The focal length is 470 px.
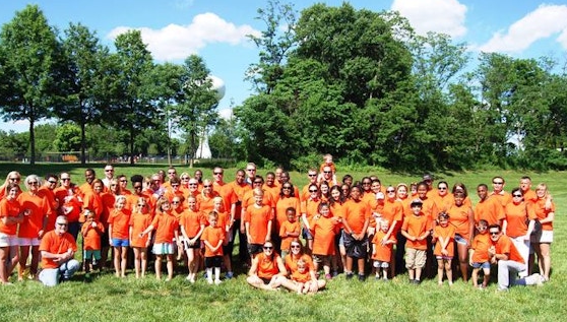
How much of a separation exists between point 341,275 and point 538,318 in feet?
10.7

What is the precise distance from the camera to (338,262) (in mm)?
9345

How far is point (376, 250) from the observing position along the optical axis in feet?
27.8

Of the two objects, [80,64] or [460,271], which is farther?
[80,64]

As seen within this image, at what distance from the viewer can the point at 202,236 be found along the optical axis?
8.34m

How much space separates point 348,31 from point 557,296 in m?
36.2

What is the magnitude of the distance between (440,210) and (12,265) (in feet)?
24.5

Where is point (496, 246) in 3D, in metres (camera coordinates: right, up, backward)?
(3.62, -1.45, -8.13)

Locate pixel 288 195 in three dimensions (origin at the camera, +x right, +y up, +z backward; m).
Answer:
(0.09, -0.66, -9.00)

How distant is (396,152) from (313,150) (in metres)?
8.09

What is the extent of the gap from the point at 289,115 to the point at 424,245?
3196cm

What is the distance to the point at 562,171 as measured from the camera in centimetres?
5130

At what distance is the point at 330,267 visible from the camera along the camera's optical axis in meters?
9.01

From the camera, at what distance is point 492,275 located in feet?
29.3

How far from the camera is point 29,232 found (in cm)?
792

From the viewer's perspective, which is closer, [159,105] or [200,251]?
[200,251]

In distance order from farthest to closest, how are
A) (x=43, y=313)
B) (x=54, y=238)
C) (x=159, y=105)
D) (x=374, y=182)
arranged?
1. (x=159, y=105)
2. (x=374, y=182)
3. (x=54, y=238)
4. (x=43, y=313)

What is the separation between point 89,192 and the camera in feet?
28.7

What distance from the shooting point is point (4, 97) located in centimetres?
3360

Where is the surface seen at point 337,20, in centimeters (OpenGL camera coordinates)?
(479, 1236, -4197)

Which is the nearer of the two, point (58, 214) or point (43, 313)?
point (43, 313)

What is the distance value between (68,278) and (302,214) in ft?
14.0

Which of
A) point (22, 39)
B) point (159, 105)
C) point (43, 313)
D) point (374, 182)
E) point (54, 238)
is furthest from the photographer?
point (159, 105)
